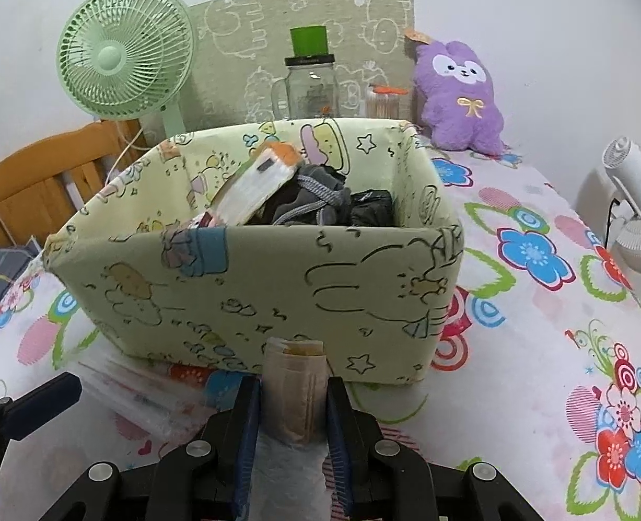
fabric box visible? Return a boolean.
true
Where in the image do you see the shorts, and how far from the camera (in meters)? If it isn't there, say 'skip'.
skip
